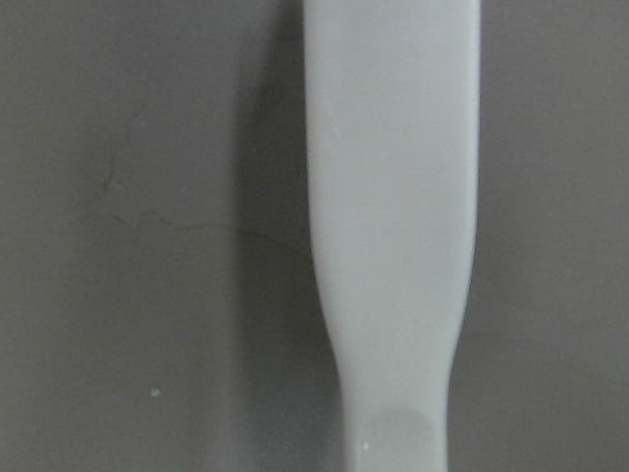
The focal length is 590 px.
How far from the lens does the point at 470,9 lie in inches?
5.35

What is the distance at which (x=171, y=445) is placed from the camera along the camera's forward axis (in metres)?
0.231

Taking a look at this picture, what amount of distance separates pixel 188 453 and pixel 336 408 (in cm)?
5.9

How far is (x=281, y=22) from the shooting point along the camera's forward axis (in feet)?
0.729

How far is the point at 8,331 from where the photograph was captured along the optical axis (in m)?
0.221

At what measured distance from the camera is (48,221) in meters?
0.219

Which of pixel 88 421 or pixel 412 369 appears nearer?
pixel 412 369

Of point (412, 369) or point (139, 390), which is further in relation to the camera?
point (139, 390)

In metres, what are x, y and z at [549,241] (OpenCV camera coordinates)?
(0.097, 0.002, 0.242)

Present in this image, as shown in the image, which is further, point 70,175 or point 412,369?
point 70,175

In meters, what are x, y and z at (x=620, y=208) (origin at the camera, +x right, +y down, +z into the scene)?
(0.129, -0.011, 0.245)

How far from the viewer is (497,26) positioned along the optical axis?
23.2 centimetres

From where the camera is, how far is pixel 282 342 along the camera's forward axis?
232mm

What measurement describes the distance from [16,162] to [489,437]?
0.213m

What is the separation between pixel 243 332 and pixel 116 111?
9.4 cm

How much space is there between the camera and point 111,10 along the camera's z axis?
0.706ft

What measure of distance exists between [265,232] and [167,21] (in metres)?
0.084

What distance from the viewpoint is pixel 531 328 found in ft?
0.802

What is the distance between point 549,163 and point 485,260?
0.048 meters

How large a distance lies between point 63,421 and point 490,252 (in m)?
0.177

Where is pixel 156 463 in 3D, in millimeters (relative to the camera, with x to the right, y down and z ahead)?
(-60, 87, 231)
